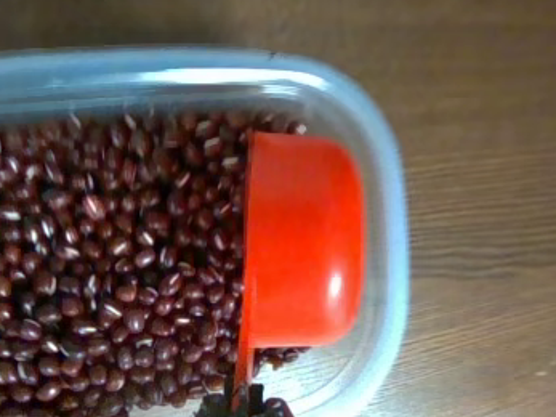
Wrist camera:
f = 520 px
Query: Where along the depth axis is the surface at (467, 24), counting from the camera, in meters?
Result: 0.260 m
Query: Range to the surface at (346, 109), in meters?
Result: 0.228 m
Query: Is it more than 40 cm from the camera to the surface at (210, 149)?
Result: No
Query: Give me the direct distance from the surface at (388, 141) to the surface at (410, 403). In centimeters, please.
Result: 13.3 cm
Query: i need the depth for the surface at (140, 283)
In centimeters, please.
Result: 15.8 cm
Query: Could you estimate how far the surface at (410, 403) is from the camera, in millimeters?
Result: 265 mm
